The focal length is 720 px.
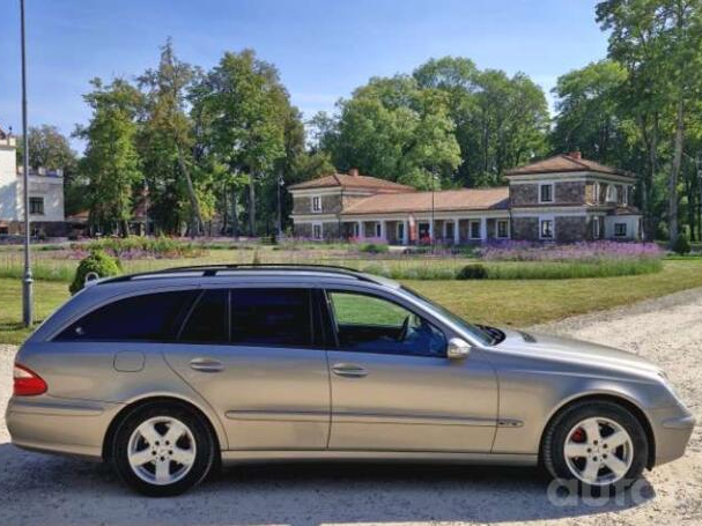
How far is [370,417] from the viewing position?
5.06 meters

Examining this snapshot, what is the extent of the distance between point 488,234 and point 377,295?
205 feet

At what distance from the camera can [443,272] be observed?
28480 mm

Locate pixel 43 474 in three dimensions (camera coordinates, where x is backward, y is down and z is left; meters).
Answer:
(-5.74, 1.69, 2.46)

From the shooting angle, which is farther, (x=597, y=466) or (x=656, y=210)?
(x=656, y=210)

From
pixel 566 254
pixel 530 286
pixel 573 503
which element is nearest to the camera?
pixel 573 503

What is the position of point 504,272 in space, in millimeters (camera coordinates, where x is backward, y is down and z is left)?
(-27919, 358, -5950)

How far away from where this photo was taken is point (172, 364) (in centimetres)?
510

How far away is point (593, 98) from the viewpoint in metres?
71.4

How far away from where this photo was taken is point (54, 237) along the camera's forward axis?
70043 mm

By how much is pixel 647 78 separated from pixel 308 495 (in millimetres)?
55776

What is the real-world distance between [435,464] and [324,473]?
3.11 feet

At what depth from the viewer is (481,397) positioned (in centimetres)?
507

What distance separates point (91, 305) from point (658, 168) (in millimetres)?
78495

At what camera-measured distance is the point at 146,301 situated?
536 centimetres

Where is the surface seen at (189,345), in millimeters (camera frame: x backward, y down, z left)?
(-5191, 593, 1168)

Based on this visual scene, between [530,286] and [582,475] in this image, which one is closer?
[582,475]

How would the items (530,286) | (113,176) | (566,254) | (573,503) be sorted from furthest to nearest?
(113,176) > (566,254) > (530,286) > (573,503)

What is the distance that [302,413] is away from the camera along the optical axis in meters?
5.08

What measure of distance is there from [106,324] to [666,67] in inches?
2118

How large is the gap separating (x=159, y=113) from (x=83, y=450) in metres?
68.3

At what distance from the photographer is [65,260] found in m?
31.9

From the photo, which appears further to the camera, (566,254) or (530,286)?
(566,254)
